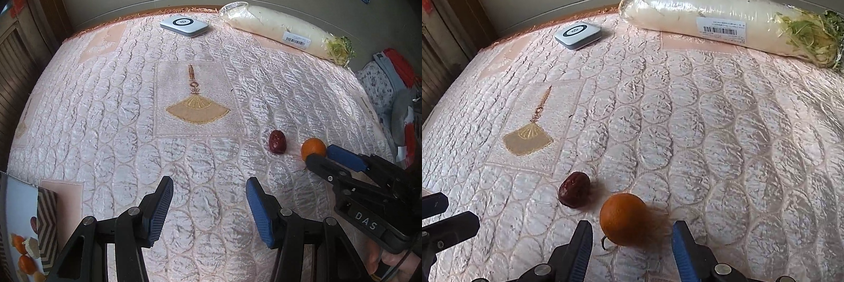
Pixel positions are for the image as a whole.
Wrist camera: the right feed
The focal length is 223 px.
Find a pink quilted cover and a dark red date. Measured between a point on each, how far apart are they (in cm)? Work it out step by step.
Pink quilted cover: pixel (735, 138), depth: about 16.6 cm
Dark red date: pixel (574, 189), depth: about 15.6 cm
Difference across the image: about 13.2 cm
Depth difference = 16.6 - 15.6 = 1.0 cm
Distance = sqrt(difference across the image^2 + depth difference^2) = sqrt(13.2^2 + 1.0^2) = 13.2 cm
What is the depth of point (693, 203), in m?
0.147
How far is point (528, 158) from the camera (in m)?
0.204
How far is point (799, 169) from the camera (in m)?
0.137
